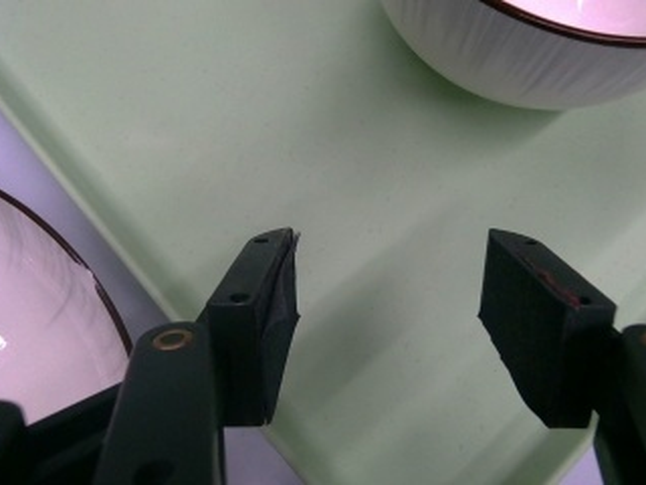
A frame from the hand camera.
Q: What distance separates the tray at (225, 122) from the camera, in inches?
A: 8.5 inches
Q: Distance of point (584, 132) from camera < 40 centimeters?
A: yes
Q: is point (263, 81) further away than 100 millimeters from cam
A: yes
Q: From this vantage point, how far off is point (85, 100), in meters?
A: 0.213 meters
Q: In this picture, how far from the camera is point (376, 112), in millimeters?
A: 227 millimeters
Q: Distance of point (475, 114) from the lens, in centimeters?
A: 23.6 centimeters
